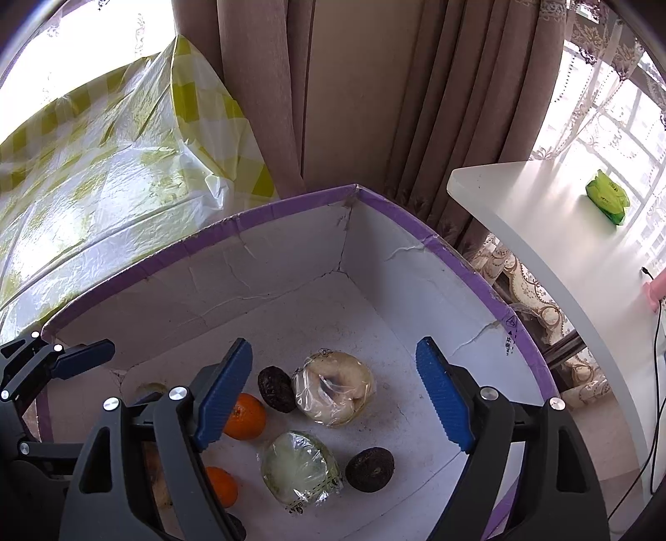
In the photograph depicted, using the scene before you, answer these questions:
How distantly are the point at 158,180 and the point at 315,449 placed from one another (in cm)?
28.2

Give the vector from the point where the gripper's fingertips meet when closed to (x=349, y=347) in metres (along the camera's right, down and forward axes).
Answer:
(0.012, 0.032, 0.111)

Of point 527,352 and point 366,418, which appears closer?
point 527,352

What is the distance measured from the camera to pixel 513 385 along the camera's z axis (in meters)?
0.144

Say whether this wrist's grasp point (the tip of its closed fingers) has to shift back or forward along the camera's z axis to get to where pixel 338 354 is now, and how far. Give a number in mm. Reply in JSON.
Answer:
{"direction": "forward", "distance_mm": 76}

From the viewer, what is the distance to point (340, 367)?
0.647 feet

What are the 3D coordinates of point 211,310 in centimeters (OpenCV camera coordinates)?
(-11.5, 3.1, 21.7)

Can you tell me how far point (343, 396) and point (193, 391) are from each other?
0.135m

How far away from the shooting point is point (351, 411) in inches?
6.89

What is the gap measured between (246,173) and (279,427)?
0.338 metres

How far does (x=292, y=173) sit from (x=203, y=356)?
0.390 m

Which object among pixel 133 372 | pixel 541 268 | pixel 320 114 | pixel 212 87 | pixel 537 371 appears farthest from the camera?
pixel 320 114

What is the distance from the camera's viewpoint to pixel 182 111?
205mm

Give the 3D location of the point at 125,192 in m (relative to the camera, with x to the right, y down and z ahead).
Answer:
(-0.221, -0.088, 0.191)

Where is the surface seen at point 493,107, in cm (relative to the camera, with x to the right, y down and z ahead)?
(32.8, -34.8, 36.8)

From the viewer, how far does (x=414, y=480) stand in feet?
0.541

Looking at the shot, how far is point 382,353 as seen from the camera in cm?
23.9

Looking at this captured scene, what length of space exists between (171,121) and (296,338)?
319mm

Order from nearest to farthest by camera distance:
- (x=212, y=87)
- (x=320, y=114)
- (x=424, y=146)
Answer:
(x=212, y=87)
(x=320, y=114)
(x=424, y=146)

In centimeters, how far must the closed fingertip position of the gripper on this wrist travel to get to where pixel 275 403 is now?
9.9

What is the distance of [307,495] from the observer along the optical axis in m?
0.126

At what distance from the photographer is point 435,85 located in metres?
0.463

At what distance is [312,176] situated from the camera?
0.627 meters

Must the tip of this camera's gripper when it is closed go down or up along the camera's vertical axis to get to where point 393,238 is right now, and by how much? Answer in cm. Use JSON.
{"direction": "up", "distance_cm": 6.7}

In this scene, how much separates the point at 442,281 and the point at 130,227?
26.0 centimetres

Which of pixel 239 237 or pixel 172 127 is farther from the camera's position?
pixel 172 127
